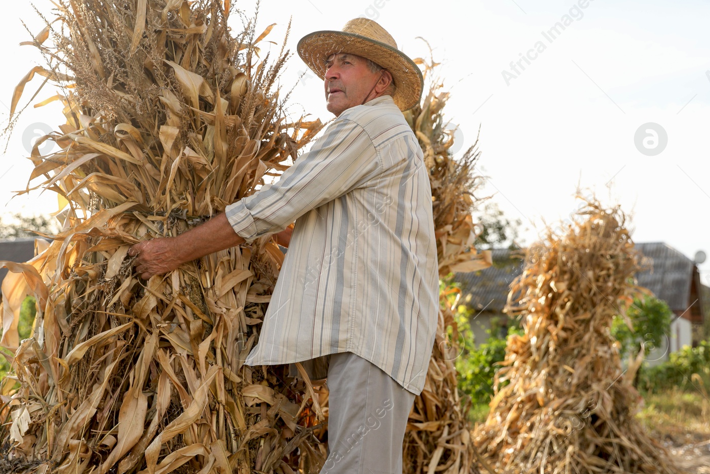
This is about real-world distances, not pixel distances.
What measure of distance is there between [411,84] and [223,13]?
2.53 ft

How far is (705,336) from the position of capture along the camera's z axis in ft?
67.5

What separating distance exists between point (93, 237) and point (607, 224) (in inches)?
170

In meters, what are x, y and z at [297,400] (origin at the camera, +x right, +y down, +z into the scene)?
(-0.21, 0.60, 2.26)

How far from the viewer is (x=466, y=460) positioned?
3.20 meters

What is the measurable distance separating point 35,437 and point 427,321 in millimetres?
1306

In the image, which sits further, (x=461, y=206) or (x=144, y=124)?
(x=461, y=206)

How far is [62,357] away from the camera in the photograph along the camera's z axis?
6.46 ft

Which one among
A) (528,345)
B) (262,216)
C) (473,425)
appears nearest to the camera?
(262,216)

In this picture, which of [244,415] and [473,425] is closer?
[244,415]

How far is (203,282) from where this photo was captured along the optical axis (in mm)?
2057

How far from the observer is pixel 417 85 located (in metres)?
2.49

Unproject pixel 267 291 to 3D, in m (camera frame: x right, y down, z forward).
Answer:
(-0.32, 0.20, 2.24)

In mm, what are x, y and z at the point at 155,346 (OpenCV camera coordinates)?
(-638, 348, 1959)

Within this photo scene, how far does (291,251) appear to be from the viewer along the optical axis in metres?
1.98

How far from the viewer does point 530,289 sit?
5302 millimetres

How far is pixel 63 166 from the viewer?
209 centimetres

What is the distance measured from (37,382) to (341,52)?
157 centimetres

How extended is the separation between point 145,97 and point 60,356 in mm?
888

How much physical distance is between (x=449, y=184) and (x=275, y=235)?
4.26 feet

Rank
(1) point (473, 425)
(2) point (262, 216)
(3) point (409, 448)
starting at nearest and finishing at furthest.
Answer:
(2) point (262, 216)
(3) point (409, 448)
(1) point (473, 425)

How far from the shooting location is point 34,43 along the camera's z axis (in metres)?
2.08

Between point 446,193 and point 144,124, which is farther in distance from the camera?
point 446,193
